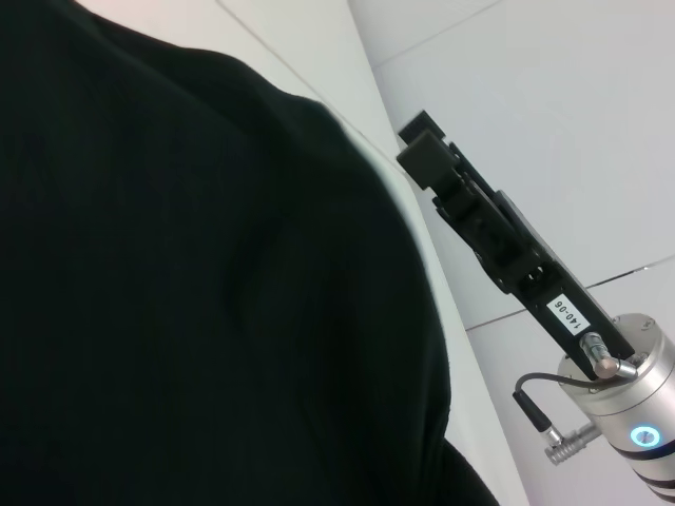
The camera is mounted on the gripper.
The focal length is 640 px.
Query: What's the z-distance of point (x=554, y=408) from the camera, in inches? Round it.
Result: The depth is 28 inches.
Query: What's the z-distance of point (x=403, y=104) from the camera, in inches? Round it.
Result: The depth is 32 inches.
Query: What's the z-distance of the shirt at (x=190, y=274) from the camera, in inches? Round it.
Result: The depth is 10 inches.
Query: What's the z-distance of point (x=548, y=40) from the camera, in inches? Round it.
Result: The depth is 29 inches.
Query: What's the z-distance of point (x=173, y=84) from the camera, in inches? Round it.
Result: The depth is 12 inches.
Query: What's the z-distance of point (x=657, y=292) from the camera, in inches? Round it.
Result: The depth is 27 inches.
